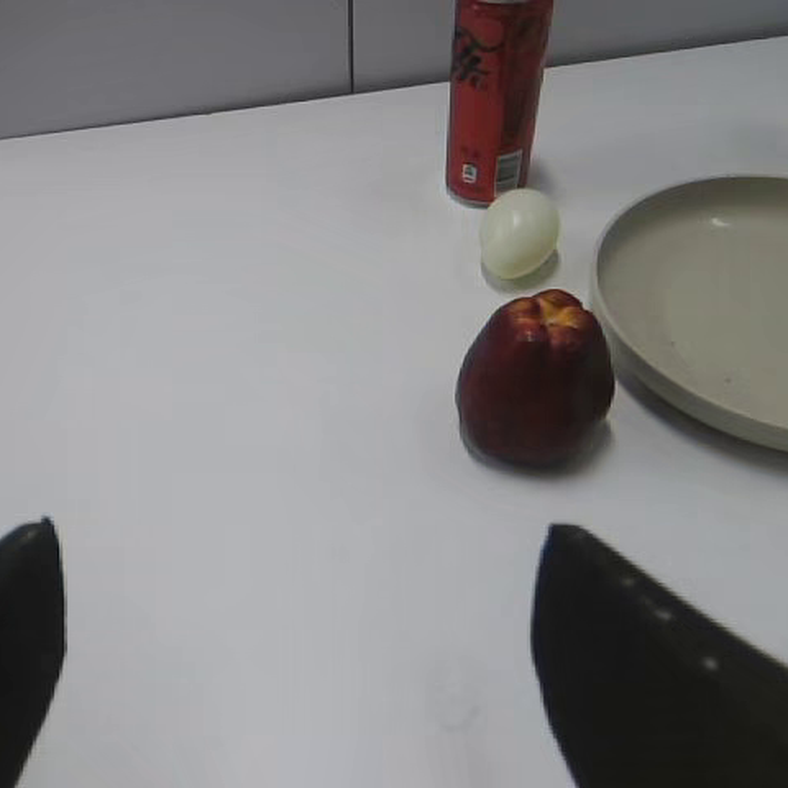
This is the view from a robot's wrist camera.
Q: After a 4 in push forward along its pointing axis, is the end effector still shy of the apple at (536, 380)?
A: yes
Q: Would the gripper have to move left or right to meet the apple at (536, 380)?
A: I'd say right.
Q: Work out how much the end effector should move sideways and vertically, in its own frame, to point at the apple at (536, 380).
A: Move 4.4 in right and 2.3 in down.
